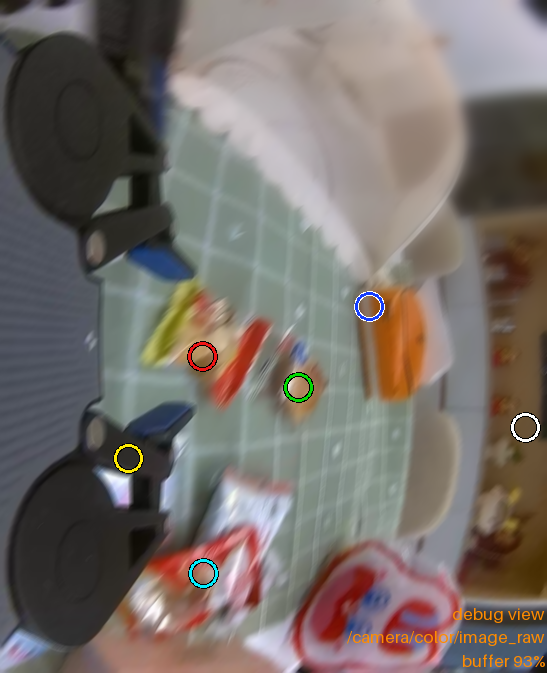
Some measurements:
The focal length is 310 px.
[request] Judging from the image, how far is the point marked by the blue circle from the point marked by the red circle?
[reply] Around 10.8 inches, point to point.
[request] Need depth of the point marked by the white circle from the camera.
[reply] It's 39.8 inches away.
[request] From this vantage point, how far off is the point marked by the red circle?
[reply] The camera is 8.2 inches from the point marked by the red circle.
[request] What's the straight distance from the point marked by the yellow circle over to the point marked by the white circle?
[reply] About 62.5 inches, straight-line.
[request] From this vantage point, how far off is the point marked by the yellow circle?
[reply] Close to 2.7 inches.
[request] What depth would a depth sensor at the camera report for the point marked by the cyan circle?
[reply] 6.9 inches from the camera.
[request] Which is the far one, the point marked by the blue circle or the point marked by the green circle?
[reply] It would be the point marked by the blue circle.
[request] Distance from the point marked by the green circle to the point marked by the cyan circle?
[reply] Roughly 6.9 inches.
